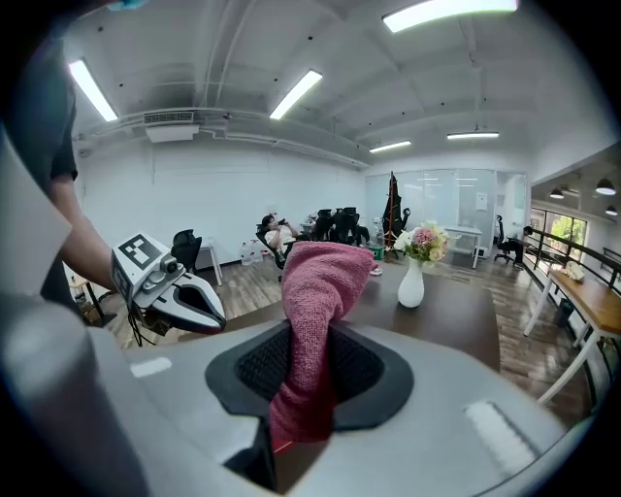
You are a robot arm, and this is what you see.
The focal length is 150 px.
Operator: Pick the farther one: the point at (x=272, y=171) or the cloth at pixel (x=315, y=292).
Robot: point at (x=272, y=171)
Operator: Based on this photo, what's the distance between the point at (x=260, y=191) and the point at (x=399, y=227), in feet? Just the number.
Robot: 9.9
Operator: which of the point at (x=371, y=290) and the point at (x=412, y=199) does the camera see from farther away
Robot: point at (x=412, y=199)
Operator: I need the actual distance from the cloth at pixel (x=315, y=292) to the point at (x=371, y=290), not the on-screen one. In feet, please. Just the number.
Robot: 2.1
